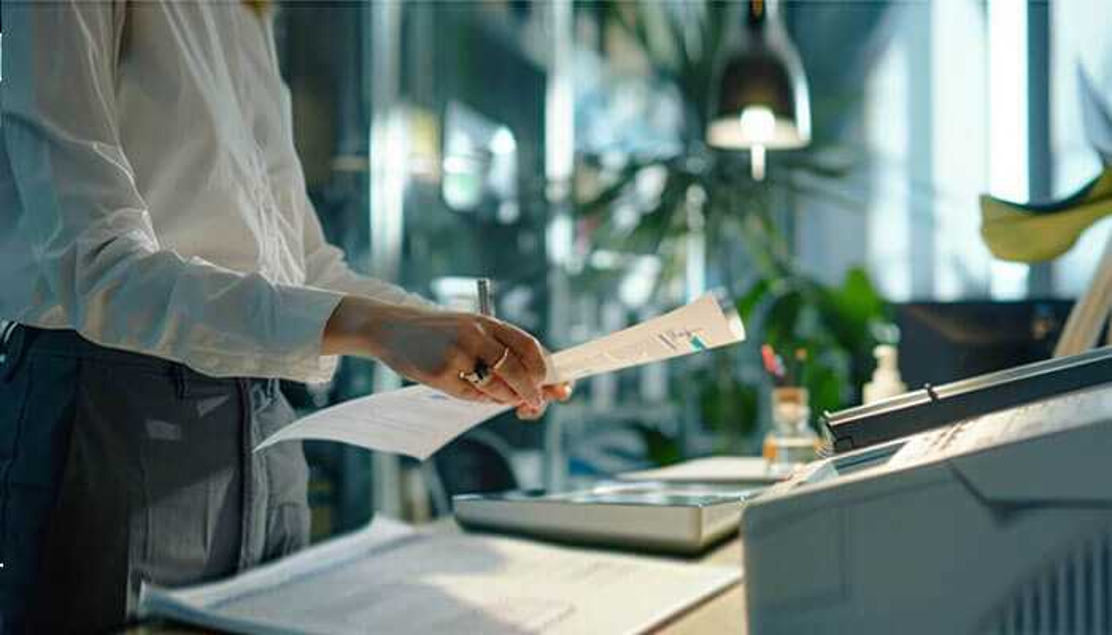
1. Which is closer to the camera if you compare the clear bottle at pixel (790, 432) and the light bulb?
the clear bottle
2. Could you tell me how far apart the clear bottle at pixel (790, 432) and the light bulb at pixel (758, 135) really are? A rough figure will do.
around 117 cm
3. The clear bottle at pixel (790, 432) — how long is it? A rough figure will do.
around 8 cm
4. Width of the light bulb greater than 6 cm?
no
